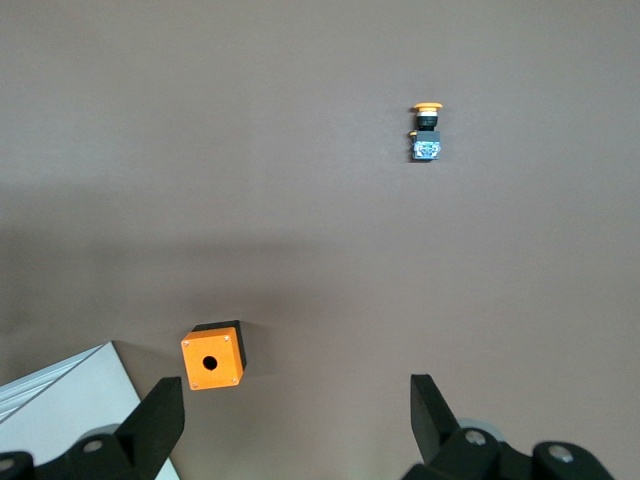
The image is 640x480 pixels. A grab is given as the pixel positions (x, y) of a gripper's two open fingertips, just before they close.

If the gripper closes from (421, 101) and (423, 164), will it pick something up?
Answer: Yes

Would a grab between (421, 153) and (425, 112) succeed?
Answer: No

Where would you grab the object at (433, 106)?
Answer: [[403, 133], [443, 133]]

